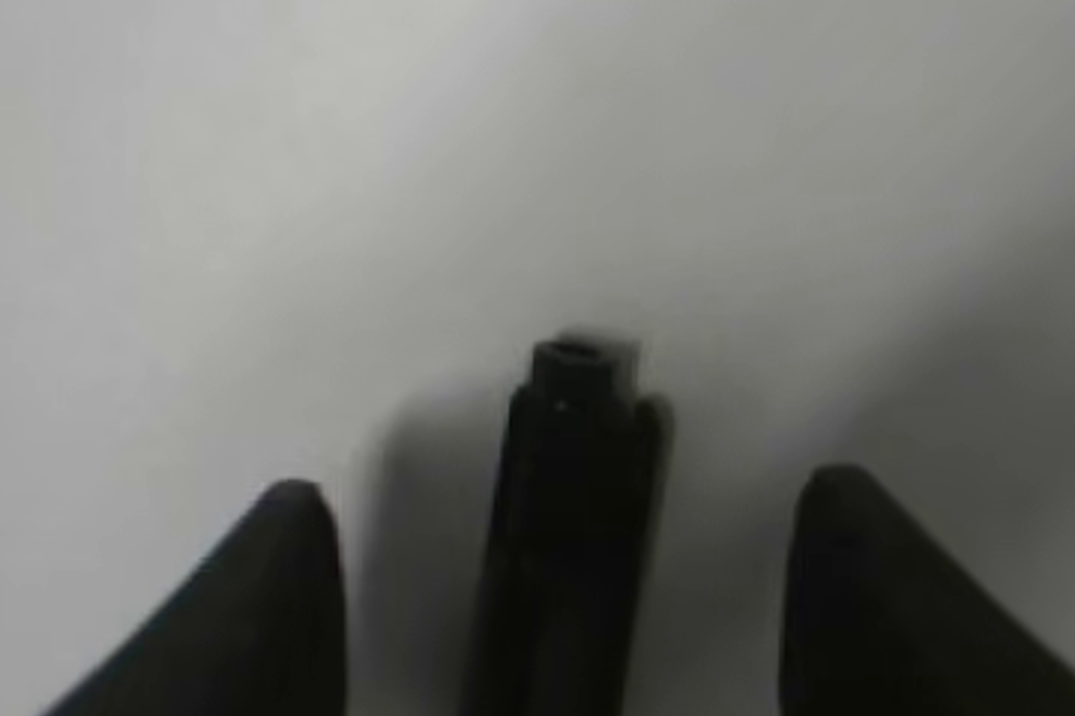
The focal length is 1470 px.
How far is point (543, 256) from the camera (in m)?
0.132
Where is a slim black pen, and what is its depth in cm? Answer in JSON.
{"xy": [543, 672], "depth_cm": 12.9}
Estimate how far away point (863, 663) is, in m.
0.097
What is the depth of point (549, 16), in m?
0.128
